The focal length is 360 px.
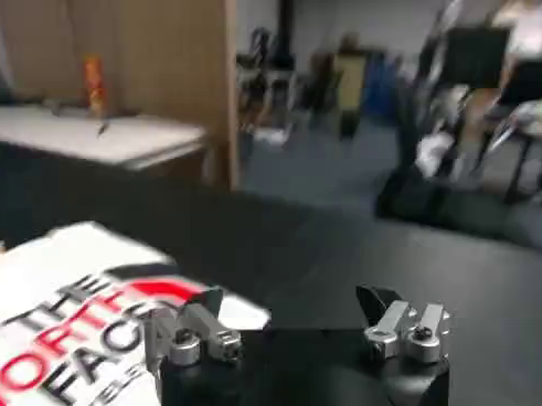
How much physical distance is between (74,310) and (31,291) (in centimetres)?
6.1

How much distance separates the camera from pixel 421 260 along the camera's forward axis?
47.4cm

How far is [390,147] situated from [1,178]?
4625 millimetres

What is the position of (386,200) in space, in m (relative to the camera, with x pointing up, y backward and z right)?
(0.013, -1.665, 0.539)

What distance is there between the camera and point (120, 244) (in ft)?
1.458

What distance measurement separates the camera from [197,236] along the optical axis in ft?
1.700

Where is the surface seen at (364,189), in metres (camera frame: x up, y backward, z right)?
(0.126, -3.275, 0.857)

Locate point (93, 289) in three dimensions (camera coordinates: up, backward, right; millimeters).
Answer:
(-83, -344, -171)

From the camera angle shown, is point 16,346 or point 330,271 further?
point 330,271

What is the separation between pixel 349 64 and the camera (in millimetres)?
6570

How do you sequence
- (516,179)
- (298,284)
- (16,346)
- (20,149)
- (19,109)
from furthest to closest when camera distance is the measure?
(516,179)
(19,109)
(20,149)
(298,284)
(16,346)

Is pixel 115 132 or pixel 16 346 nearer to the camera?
pixel 16 346

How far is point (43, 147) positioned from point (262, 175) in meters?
2.583

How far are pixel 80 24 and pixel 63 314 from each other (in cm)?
187.5

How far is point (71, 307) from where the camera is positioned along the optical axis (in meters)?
0.321

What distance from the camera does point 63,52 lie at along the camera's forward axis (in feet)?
6.090

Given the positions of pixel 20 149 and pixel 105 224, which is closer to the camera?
pixel 105 224

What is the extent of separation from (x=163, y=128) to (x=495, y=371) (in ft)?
3.907

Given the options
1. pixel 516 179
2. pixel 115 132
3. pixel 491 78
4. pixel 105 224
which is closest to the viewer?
pixel 105 224

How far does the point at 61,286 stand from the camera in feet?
1.144

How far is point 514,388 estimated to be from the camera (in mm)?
288

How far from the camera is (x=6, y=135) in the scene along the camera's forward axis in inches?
41.48

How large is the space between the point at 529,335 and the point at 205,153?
1.168 m
